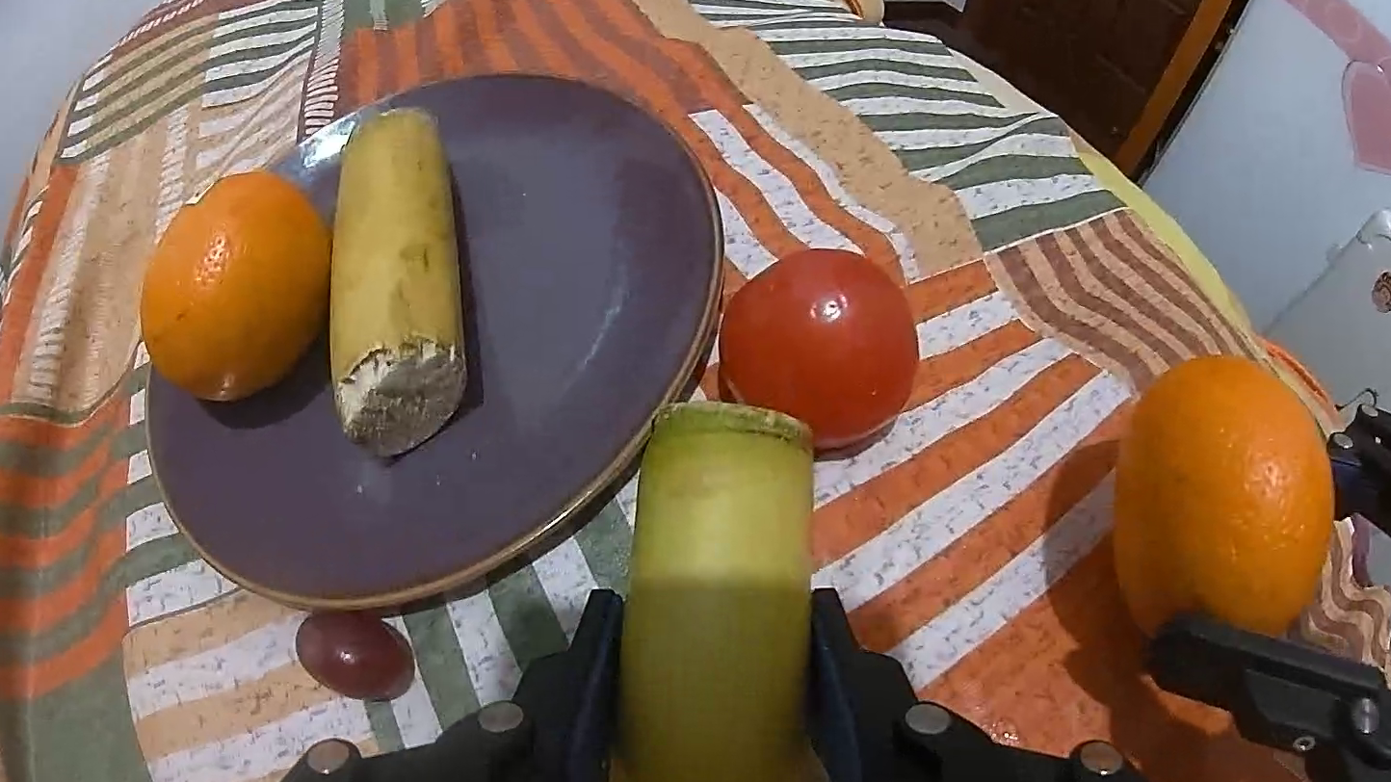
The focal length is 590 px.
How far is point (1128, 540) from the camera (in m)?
0.093
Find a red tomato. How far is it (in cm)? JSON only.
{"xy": [817, 346], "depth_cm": 12.0}
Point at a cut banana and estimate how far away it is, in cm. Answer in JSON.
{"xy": [393, 269], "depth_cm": 12.4}
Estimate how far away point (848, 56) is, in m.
0.243
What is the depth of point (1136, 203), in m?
0.249
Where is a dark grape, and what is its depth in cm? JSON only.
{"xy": [354, 654], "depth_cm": 10.6}
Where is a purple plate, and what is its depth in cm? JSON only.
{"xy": [581, 240], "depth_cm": 16.7}
